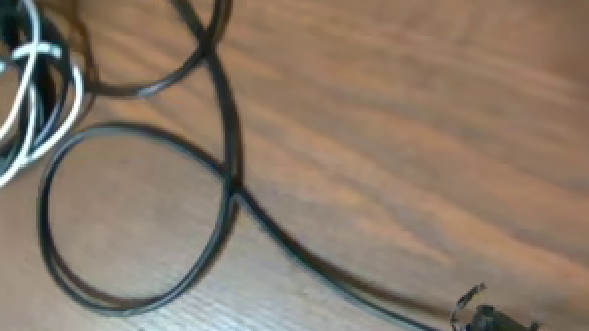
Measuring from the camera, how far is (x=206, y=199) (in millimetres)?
317

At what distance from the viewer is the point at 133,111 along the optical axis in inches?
13.06

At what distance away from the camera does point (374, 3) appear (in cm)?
30.8

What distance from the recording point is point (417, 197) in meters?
0.29

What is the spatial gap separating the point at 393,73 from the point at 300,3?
57 millimetres

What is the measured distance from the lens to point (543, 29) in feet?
0.95

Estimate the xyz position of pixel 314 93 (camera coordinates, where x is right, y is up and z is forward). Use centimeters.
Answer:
(0.8, 3.4, 31.0)

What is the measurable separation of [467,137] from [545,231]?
1.88 inches

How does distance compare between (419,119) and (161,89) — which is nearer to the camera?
(419,119)

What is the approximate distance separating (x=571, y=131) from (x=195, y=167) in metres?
0.16

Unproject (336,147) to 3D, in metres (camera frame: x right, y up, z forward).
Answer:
(0.018, 0.008, 0.305)

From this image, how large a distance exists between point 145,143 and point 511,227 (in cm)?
17.2

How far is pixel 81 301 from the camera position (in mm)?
325

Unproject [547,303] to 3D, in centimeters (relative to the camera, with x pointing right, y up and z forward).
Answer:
(9.7, -5.4, 27.8)

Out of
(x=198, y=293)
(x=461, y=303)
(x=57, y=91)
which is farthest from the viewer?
(x=57, y=91)

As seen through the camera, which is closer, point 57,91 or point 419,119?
point 419,119

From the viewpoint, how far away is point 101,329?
0.32 metres

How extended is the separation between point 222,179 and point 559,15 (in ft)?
0.53

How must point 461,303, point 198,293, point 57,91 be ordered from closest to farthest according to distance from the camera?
point 461,303
point 198,293
point 57,91

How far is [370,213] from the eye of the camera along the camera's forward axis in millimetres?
298

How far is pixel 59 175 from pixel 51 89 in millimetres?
49

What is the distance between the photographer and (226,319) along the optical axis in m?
0.31
